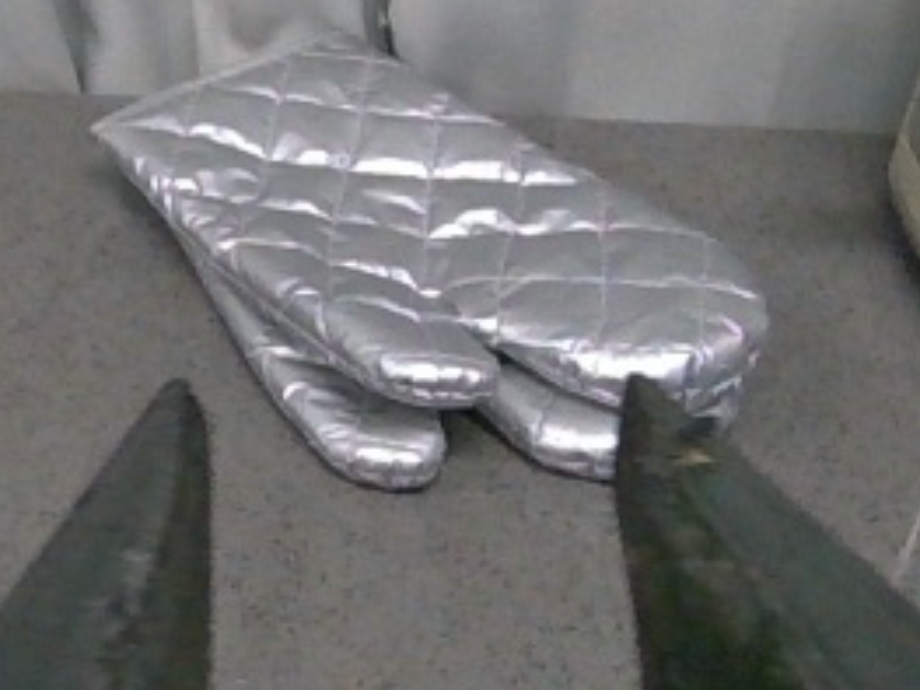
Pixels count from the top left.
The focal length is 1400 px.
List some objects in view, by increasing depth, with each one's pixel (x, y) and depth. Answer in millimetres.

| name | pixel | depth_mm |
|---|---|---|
| silver oven mitt | [369, 439] | 480 |
| silver oven mitt | [390, 232] | 560 |

